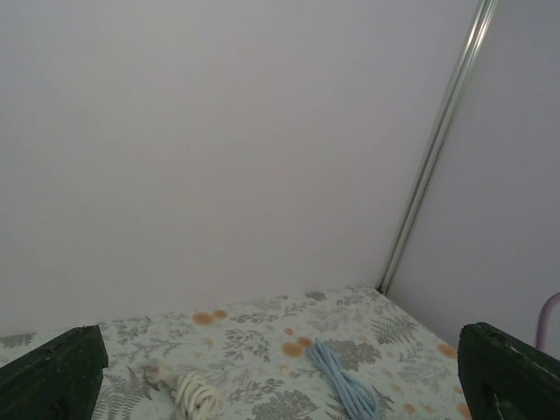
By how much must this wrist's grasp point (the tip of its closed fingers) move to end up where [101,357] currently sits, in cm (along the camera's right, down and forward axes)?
(-4.6, 0.4, 0.1)

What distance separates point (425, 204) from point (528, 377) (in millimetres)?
958

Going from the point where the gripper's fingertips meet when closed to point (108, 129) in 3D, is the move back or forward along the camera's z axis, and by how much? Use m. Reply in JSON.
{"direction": "forward", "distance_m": 0.439}

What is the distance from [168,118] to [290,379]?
47.0 cm

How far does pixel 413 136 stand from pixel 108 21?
680 millimetres

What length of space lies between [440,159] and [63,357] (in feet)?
3.21

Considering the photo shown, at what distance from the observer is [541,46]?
75.7 cm

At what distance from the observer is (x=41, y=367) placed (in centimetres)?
7.1

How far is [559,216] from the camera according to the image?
736 millimetres

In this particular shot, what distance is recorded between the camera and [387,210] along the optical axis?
3.140 ft

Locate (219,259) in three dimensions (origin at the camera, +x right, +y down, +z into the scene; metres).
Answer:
(-0.119, 0.097, 0.739)

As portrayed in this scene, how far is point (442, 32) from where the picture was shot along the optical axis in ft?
2.64

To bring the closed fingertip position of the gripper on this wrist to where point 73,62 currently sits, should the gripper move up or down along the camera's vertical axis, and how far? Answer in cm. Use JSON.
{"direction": "up", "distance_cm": 22.4}

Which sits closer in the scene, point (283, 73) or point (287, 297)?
point (283, 73)

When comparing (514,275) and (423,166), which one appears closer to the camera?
(514,275)

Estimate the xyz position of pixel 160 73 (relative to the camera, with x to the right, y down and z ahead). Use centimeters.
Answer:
(-17.3, -19.7, 54.1)

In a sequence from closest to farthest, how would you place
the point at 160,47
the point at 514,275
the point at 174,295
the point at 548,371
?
the point at 548,371
the point at 160,47
the point at 174,295
the point at 514,275

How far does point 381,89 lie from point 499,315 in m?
0.55

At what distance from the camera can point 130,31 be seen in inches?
19.58

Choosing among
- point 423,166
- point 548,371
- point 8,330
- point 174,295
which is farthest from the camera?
point 423,166

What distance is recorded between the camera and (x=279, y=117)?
0.68 m

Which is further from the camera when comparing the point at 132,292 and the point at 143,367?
the point at 132,292

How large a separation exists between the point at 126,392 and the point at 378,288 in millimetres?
730

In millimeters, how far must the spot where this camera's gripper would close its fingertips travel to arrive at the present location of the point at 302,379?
609

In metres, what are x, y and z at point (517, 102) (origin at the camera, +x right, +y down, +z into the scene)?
(0.495, -0.224, 0.795)

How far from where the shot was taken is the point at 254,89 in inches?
24.80

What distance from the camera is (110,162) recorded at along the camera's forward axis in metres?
0.56
